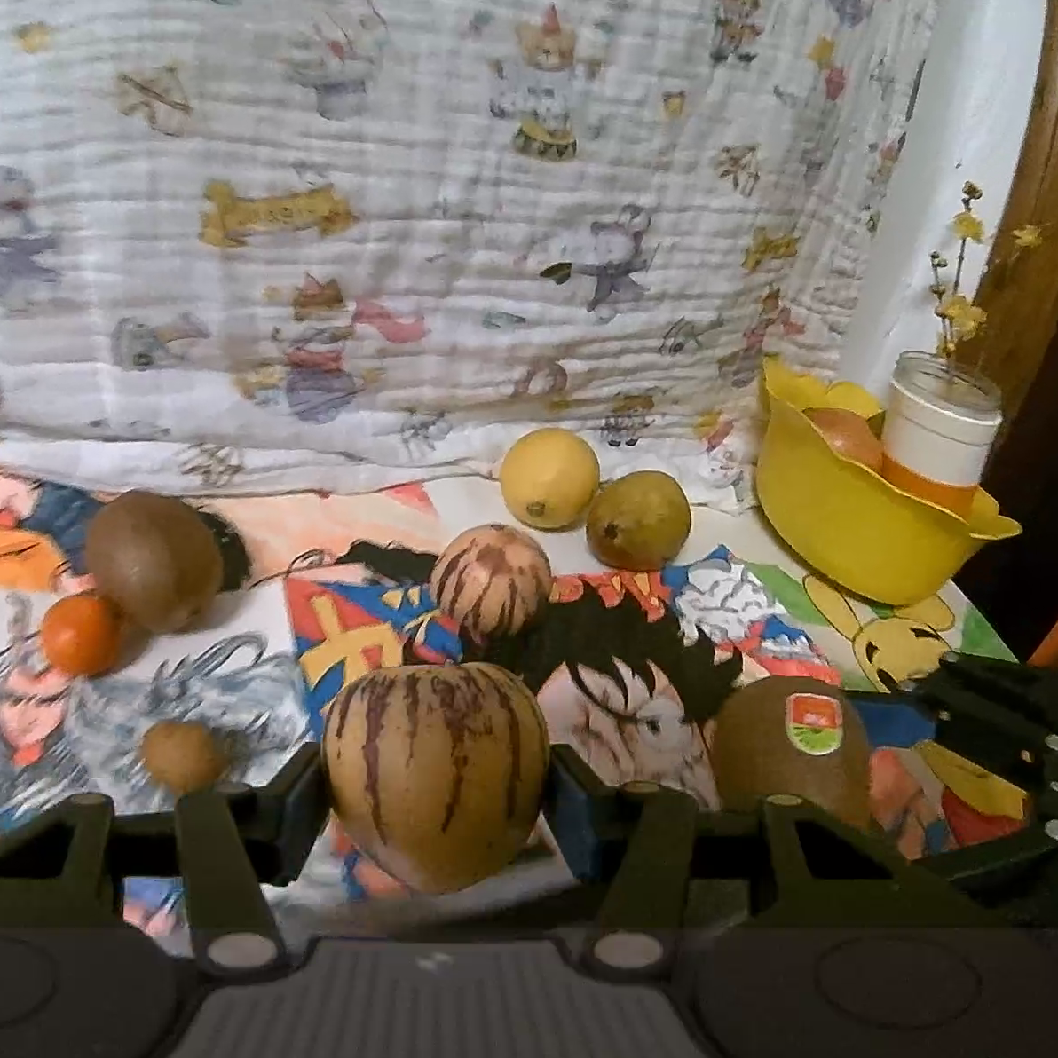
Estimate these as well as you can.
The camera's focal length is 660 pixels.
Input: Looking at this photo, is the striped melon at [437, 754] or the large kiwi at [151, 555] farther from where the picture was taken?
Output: the large kiwi
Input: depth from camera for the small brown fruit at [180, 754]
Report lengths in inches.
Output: roughly 7.9in
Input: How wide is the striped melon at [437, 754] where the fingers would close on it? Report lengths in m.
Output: roughly 0.045m
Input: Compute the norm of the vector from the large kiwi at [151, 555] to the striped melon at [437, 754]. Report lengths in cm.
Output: roughly 16.7cm
